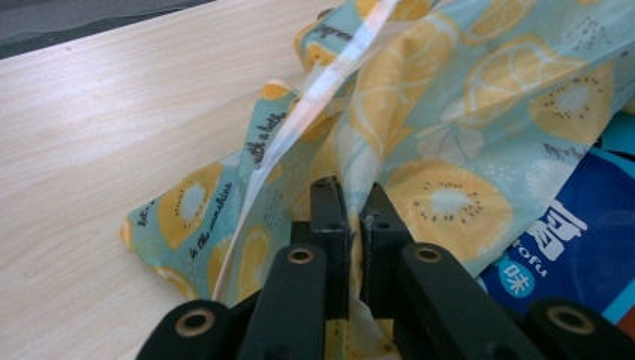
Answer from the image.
The distance between the lens and the point at [21, 98] is 8.5 inches.
In the depth comparison of the point at [566, 344] and the point at [110, 291], the closer one is the point at [566, 344].
From the viewpoint of this photo, the point at [68, 77] is 9.1 inches away.
Measured from the camera, the point at [337, 278] is 3.1 inches away.
